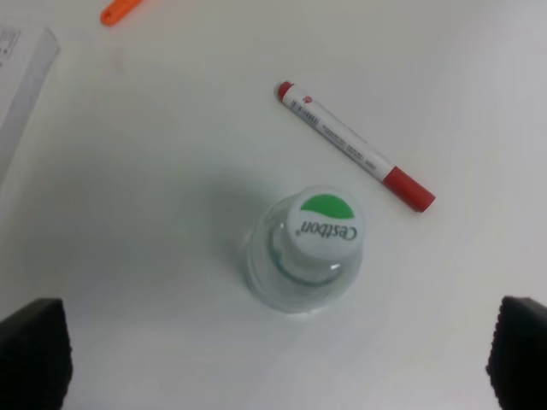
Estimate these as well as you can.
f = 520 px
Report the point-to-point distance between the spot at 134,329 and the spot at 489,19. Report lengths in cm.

38.0 cm

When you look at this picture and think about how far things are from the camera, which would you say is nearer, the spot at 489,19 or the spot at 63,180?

the spot at 63,180

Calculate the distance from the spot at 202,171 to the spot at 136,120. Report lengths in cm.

6.4 cm

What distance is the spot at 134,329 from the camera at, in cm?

36.0 cm

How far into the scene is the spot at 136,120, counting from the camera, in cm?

39.9 cm

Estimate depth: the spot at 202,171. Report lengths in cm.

39.2 cm

